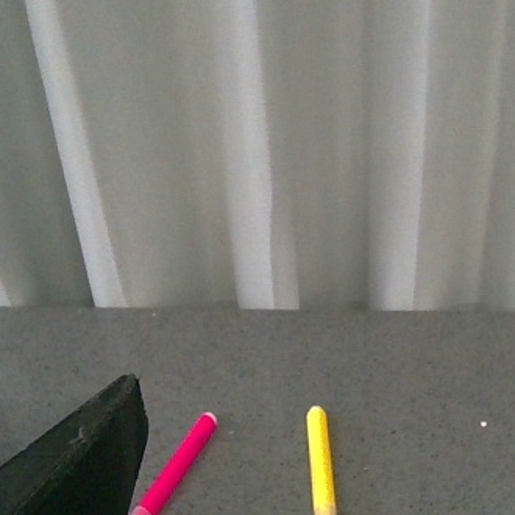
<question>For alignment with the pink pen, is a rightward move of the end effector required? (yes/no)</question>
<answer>No</answer>
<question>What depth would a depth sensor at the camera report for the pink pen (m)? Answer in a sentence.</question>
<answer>From the viewpoint of this photo, the pink pen is 0.426m away.</answer>
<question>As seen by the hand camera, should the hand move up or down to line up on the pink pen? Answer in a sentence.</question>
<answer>In the camera picture, the jaws need to travel toward the pink pen by going down.</answer>
